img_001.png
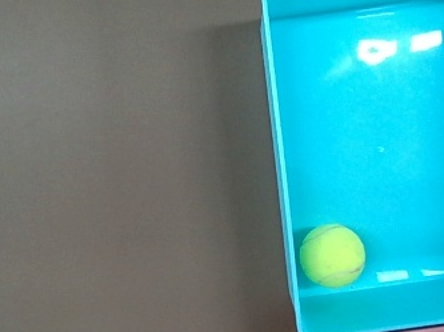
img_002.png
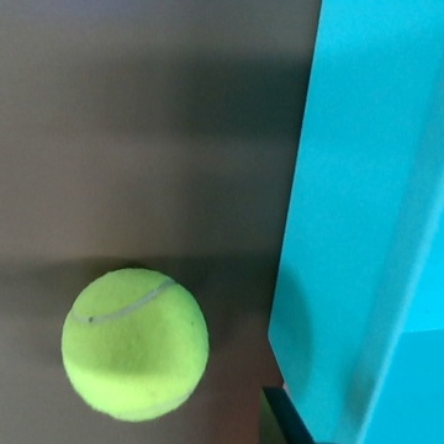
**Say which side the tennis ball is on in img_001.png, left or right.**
Right.

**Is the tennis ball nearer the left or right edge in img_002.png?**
Left.

